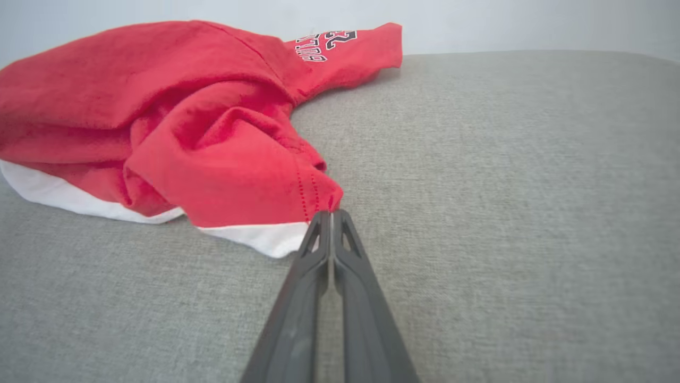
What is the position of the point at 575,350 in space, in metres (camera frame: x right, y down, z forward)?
(0.087, 0.051, 0.093)

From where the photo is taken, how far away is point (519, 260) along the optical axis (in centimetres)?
11.5

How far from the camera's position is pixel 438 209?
137mm

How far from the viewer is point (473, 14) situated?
0.40 metres

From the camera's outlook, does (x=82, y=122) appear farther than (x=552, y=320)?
Yes

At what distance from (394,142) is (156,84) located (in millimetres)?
157

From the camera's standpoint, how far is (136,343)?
11.2cm

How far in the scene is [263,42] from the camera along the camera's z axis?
0.652 ft

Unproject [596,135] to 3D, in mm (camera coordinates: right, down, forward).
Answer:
(167, -50, 164)

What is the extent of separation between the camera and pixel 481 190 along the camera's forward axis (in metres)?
0.14

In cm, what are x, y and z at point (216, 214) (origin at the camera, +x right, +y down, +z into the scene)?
(-6.5, 0.1, 13.4)

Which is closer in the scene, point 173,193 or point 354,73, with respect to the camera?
point 173,193

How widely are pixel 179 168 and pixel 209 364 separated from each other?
9.1 centimetres

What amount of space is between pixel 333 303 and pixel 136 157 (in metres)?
0.13

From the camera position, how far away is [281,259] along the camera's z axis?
128mm

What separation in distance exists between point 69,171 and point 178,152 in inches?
4.67

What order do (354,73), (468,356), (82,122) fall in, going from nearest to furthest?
(468,356), (82,122), (354,73)

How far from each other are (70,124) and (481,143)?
26.2 cm

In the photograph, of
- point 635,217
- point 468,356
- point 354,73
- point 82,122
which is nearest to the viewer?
point 468,356

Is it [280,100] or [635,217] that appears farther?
[280,100]

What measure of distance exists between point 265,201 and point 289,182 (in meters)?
0.02

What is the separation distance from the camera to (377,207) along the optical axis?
0.14 m

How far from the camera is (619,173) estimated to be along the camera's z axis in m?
0.14
